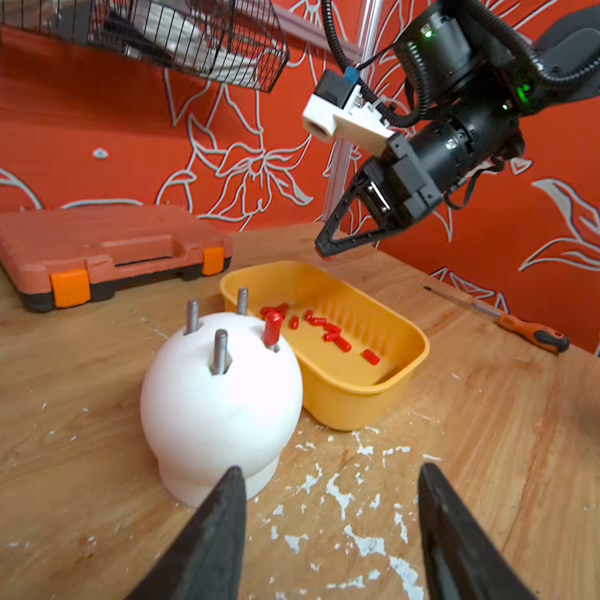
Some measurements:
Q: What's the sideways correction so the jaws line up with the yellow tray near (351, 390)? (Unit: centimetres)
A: About 1.9 cm right, I think.
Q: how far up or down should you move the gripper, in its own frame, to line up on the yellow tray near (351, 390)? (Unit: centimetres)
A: The gripper should go 11.6 cm down.
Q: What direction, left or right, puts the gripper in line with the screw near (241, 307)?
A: Easy: left.
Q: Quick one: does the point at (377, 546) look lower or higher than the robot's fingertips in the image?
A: The point at (377, 546) is lower in the image.
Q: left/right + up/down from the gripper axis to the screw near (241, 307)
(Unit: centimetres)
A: You'd move 6.8 cm left and 4.0 cm down.
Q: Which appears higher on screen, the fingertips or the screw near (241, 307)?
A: In the image, the screw near (241, 307) appears higher than the fingertips.
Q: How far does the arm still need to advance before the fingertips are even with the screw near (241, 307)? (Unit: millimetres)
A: 164 mm more.
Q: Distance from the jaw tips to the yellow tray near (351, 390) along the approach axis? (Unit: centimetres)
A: 16.1 cm forward.
